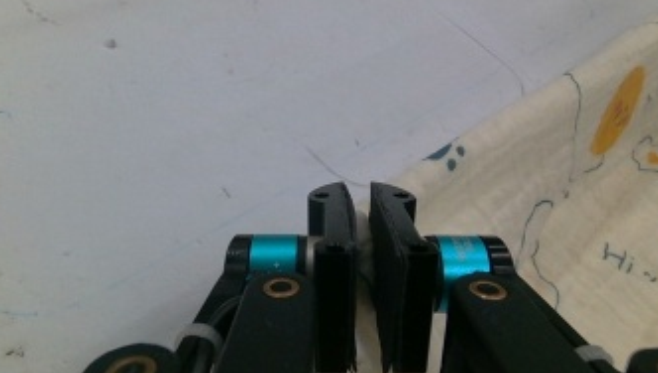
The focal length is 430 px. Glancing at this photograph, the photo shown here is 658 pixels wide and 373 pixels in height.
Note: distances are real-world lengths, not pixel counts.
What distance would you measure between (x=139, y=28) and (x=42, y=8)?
4.8 centimetres

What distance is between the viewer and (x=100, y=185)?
16.0cm

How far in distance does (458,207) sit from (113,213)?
12.5cm

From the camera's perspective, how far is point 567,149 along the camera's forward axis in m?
0.19

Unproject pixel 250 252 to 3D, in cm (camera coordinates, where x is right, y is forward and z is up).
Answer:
(-1.5, 8.3, -1.3)

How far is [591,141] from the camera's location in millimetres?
204

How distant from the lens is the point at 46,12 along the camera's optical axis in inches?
8.23

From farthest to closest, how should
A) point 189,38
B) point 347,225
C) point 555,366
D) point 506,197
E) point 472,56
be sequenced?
point 472,56 → point 189,38 → point 506,197 → point 347,225 → point 555,366

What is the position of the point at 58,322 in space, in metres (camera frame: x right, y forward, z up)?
(-0.084, 0.129, -0.042)

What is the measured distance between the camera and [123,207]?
0.514ft

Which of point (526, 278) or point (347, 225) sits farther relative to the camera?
point (526, 278)

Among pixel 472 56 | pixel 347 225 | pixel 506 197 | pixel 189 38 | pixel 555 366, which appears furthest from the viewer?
pixel 472 56

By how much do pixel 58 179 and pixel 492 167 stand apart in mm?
162

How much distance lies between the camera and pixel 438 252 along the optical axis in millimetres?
77

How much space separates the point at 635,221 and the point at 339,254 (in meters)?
0.19

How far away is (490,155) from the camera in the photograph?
0.519 ft

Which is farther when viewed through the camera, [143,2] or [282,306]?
[143,2]

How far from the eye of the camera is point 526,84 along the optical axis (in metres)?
0.25

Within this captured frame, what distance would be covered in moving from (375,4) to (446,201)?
0.17m

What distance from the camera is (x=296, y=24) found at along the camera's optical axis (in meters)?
0.24

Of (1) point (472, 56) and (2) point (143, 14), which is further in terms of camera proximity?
(1) point (472, 56)

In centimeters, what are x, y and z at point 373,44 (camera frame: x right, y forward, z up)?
(2.5, 24.7, 8.0)

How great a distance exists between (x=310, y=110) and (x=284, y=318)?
0.15 m
